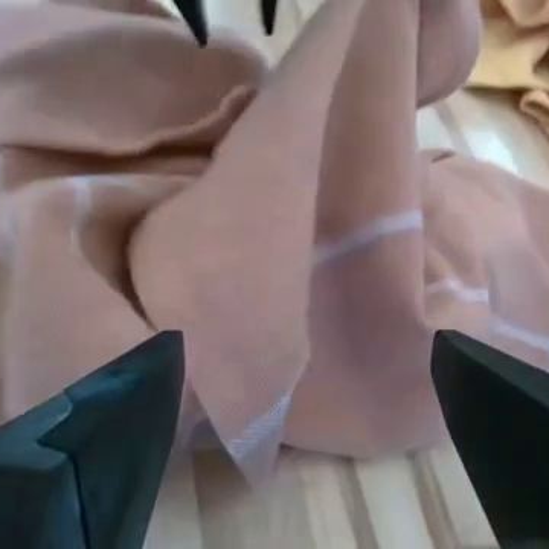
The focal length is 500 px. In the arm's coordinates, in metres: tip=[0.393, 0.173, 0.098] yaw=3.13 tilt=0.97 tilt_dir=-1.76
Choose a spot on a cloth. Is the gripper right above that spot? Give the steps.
Cloth: at (148, 183)
Where the gripper would land: (252, 439)
Error right in the picture ≈ -0.046 m
Error up in the picture ≈ 0.091 m
Picture right, in the arm's axes = (cos(yaw), sin(yaw)) = (cos(3.13), sin(3.13)) = (-1.000, 0.012)
Picture up, in the arm's axes = (-sin(yaw), cos(yaw)) = (-0.012, -1.000)
Move = error right * picture right + error up * picture up = -0.046 * (-1.000, 0.012) + 0.091 * (-0.012, -1.000) = (0.045, -0.092) m
New position = tip + move = (0.393, 0.173) + (0.045, -0.092) = (0.438, 0.081) m
Distance to move = sqrt(0.045^2 + (-0.092)^2) = 0.102 m
Lined up (within 0.02 m)? 0.102 >= 0.02, so no
